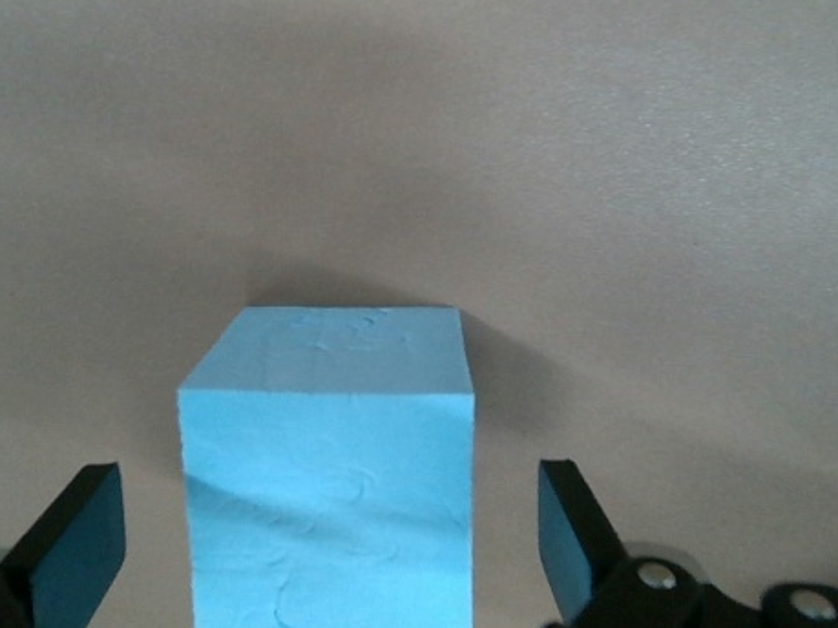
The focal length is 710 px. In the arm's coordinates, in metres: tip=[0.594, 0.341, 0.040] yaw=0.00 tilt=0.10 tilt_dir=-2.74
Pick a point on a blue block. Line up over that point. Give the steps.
Blue block: pixel (325, 418)
Where the gripper would land: (330, 473)
Gap right in the picture ≈ 0.002 m
Gap up in the picture ≈ 0.022 m
Picture right, in the arm's axes = (cos(yaw), sin(yaw)) = (cos(0.00), sin(0.00)) = (1.000, 0.000)
Picture up, in the arm's axes = (-sin(yaw), cos(yaw)) = (0.000, 1.000)
Move = gap right × picture right + gap up × picture up = 0.002 × (1.000, 0.000) + 0.022 × (0.000, 1.000) = (0.002, 0.022) m
New position = tip + move = (0.594, 0.341) + (0.002, 0.022) = (0.596, 0.363) m
Length of the move = √(0.002² + 0.022²) = 0.022 m
Lined up to begin with (within 0.02 m)? 0.022 ≥ 0.02, so no
